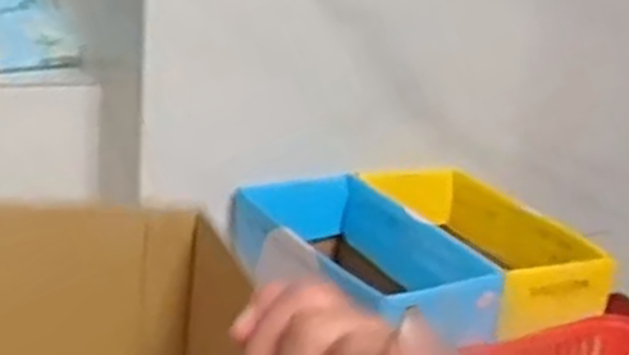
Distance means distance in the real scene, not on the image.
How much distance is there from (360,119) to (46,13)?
0.29 m

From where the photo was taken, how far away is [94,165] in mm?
868

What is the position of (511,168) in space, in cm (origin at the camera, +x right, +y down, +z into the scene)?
(23.7, -1.1, 118.7)

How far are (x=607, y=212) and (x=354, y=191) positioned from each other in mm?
474

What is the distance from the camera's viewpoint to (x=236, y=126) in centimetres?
82.6

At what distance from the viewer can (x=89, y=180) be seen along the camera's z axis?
2.856 feet

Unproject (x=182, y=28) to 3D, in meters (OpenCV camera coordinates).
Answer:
(-0.100, -0.113, 0.776)

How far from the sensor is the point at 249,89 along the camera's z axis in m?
0.82

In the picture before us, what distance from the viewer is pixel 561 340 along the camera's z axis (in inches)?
30.19

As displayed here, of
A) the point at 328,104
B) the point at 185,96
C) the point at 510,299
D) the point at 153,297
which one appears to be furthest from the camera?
the point at 328,104

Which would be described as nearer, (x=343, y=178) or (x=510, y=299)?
(x=510, y=299)

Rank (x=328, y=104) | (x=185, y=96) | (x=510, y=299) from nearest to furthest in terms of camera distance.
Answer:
(x=510, y=299)
(x=185, y=96)
(x=328, y=104)

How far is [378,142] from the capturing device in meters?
0.94

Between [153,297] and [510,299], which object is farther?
[510,299]

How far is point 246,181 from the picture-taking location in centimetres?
84.1

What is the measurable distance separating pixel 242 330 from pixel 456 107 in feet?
2.81

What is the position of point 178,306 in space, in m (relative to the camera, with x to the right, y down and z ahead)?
(-0.053, 0.051, 0.398)

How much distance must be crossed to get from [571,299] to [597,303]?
0.03 metres

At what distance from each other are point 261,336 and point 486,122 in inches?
36.47

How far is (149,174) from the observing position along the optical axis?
2.630ft

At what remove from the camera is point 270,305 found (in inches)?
10.87

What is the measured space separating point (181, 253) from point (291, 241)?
35.8 centimetres

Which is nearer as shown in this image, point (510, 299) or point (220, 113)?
point (510, 299)
